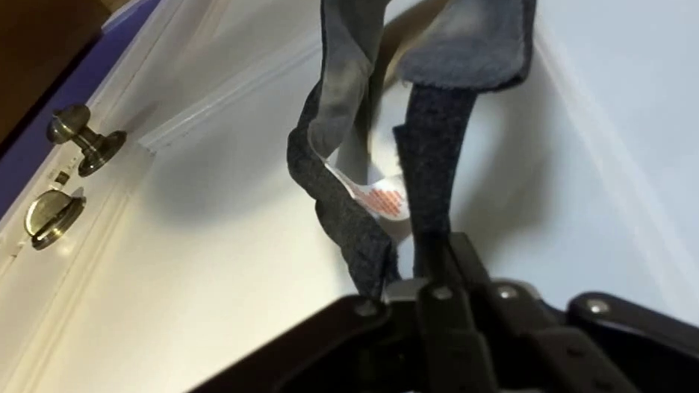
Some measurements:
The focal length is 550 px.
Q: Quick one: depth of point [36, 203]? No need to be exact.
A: About 53 centimeters.
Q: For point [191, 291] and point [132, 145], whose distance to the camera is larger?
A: Point [132, 145].
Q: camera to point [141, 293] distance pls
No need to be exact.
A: About 38 centimeters.
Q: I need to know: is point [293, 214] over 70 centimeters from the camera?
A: Nope.
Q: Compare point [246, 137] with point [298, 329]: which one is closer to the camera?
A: Point [298, 329].
